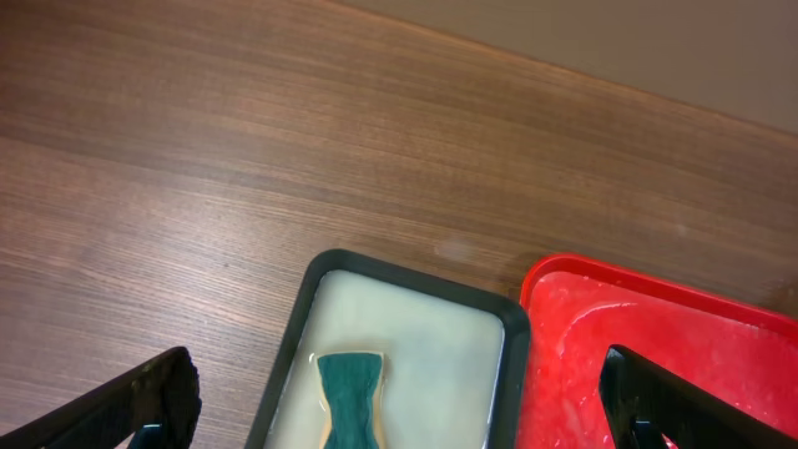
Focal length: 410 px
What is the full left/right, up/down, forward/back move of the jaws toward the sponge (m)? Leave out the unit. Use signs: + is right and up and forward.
(-0.036, -0.161, 0.157)
